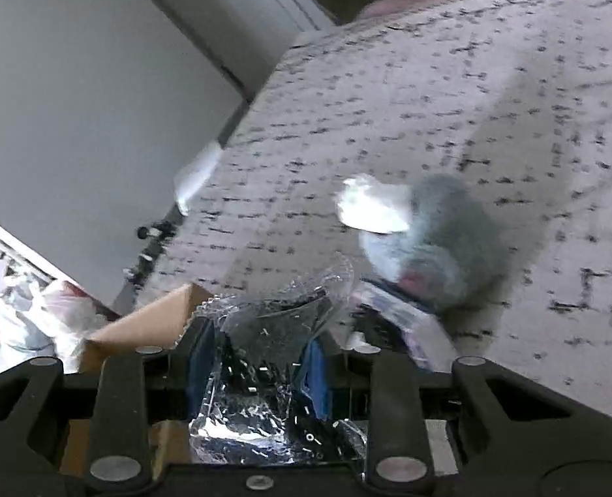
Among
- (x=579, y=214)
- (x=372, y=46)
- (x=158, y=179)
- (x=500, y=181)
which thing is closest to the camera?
(x=579, y=214)

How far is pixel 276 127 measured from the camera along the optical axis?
554 millimetres

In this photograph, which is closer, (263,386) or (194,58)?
(263,386)

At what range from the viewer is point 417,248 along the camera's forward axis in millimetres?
261

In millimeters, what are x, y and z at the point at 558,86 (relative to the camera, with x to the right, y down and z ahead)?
(200, -121, 328)

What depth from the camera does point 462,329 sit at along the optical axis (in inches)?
10.72

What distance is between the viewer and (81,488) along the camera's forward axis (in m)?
0.052

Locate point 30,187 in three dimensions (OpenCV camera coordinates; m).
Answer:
(-0.758, -0.160, 1.185)

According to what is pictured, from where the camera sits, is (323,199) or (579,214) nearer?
(579,214)

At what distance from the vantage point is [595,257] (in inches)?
9.44

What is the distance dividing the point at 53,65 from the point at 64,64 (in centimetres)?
3.7

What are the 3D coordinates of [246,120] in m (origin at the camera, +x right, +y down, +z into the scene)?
(-0.077, -0.167, 0.622)

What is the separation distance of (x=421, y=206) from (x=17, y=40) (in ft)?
4.308

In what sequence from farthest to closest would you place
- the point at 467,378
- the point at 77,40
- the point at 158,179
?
the point at 158,179, the point at 77,40, the point at 467,378

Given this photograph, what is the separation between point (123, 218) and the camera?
4.597 feet

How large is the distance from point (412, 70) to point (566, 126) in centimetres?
19.2

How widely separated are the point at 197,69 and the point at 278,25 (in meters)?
0.369

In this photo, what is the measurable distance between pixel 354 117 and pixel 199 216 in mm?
211

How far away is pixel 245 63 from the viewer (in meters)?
1.533

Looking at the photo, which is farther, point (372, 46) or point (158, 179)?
point (158, 179)

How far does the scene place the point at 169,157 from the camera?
1.493 m

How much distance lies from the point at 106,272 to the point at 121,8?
83.1 centimetres

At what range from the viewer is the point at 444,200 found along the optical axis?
27.0 centimetres
